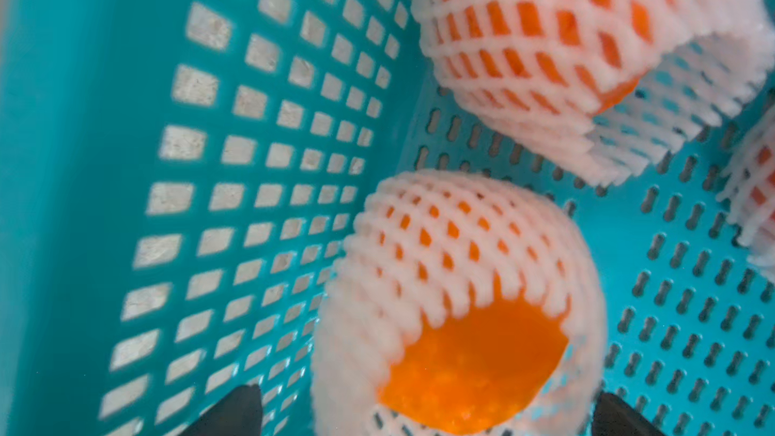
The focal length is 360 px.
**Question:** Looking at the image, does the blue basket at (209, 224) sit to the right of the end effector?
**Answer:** No.

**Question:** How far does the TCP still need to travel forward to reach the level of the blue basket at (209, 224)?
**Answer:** 0.7 cm.

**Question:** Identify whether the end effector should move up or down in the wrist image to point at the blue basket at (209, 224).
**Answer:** Up.

